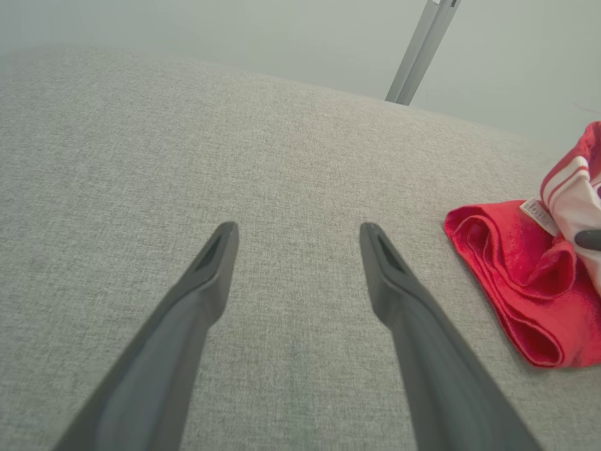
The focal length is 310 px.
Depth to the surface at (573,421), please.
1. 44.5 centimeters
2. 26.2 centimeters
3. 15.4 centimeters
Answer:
3.
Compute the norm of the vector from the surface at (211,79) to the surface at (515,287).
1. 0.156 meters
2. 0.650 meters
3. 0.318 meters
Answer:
3.
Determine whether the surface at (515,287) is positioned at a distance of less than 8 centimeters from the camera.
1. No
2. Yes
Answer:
1.
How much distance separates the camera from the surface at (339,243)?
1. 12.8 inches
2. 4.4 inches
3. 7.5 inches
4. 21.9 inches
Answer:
3.
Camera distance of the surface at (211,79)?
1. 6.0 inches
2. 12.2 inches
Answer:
2.
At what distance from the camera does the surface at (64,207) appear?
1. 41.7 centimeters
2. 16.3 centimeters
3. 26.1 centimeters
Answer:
2.
